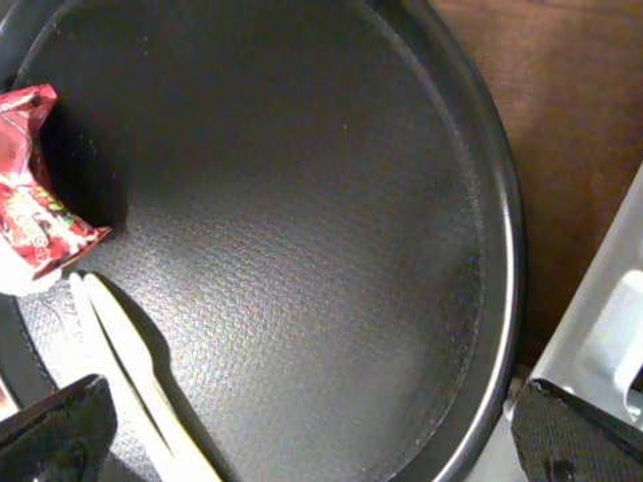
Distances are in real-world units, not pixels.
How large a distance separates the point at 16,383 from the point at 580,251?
37.1 cm

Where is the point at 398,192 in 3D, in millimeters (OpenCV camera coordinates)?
(36, -23, 204)

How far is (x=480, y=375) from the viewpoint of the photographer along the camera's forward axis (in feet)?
0.64

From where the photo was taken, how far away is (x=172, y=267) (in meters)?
0.26

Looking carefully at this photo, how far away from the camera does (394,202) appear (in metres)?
0.21

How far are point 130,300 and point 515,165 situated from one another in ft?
0.78

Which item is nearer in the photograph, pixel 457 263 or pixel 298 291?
pixel 457 263

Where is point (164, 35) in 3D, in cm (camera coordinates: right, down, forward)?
(-8.8, -11.5, 24.0)

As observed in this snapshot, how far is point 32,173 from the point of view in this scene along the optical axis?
0.814ft

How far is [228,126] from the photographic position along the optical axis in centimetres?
23.3

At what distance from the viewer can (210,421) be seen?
0.881 feet

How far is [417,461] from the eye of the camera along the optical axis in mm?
218

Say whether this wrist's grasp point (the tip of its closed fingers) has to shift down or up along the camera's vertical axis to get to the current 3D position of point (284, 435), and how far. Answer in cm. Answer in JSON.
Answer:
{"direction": "down", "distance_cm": 7.8}

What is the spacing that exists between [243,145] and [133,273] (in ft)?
0.38

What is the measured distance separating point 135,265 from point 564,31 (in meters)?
0.26

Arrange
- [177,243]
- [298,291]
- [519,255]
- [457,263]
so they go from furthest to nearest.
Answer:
[177,243]
[298,291]
[457,263]
[519,255]

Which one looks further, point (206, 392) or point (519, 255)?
point (206, 392)

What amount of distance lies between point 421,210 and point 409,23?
0.08 meters

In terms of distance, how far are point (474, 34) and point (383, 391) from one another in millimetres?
173

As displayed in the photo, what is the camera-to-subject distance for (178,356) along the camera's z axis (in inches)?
10.63

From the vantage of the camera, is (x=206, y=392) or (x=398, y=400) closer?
(x=398, y=400)

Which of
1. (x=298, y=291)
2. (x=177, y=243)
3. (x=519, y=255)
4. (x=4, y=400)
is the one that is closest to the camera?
(x=519, y=255)

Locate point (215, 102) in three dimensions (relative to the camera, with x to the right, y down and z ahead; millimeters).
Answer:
(-58, -75, 234)

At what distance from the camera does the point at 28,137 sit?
252mm

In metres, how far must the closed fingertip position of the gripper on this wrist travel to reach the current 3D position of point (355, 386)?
0.14

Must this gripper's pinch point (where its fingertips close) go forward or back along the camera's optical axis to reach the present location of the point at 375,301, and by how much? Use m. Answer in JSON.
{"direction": "forward", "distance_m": 0.122}

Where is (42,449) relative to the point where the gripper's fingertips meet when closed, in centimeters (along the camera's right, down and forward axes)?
(-4.4, -0.1, -2.5)
